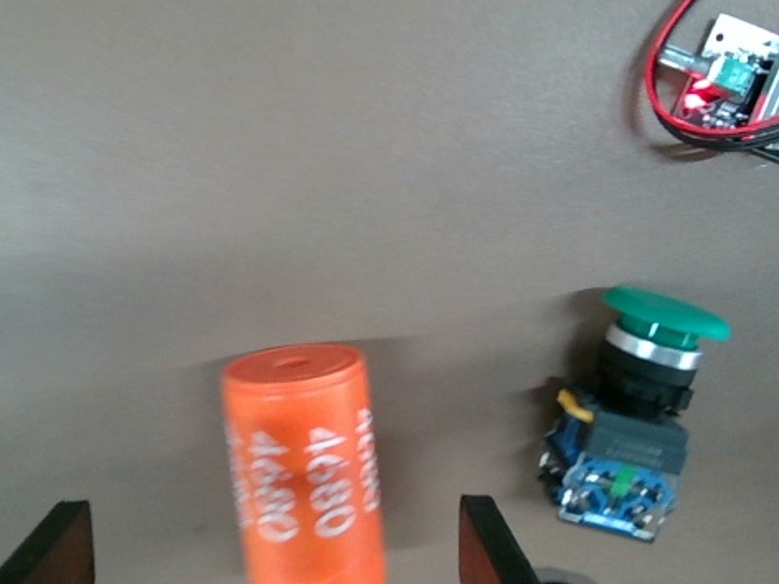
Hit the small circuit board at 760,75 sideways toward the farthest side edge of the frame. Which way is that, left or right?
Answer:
left
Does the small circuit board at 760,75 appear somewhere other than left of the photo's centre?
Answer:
yes
